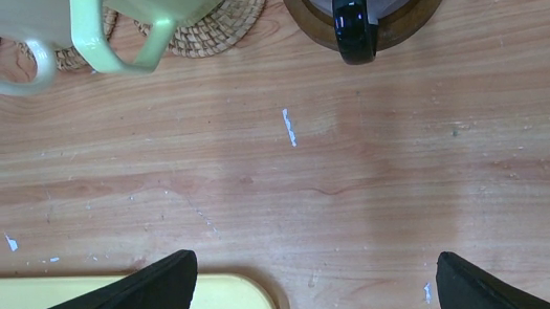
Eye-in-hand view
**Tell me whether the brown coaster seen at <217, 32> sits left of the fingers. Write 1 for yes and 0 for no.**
1

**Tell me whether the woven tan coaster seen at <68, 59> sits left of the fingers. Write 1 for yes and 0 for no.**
1

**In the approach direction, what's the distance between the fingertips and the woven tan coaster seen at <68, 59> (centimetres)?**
I'd say 19.5 cm.

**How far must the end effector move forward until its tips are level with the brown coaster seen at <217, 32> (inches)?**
It's 7.3 in.

